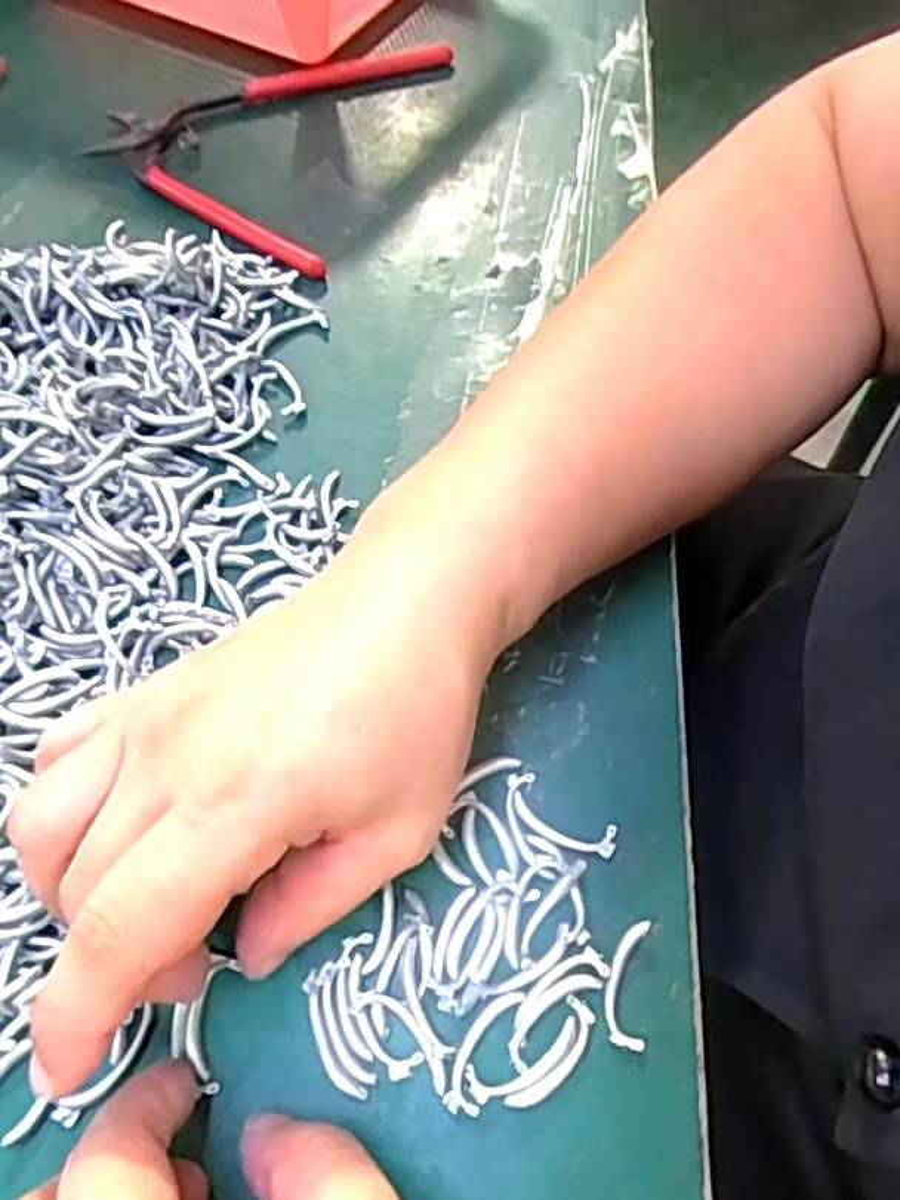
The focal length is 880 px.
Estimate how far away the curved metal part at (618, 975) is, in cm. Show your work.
Opposite edges: (637, 922), (630, 1052)
Actual size parallel to the image plane ≈ 3.3 cm
Size in the image = √((637 - 630)² + (1052 - 922)²) = 130 px
Distance = focal length · actual size / size in the image = 880 · 3.3 / 130 = 22.3 cm
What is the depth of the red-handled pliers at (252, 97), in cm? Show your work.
Opposite edges: (88, 148), (326, 280)
Actual size parallel to the image plane ≈ 12.2 cm
Size in the image = √((326 - 88)² + (280 - 148)²) = 272 px
Distance = focal length · actual size / size in the image = 880 · 12.2 / 272 = 39.5 cm
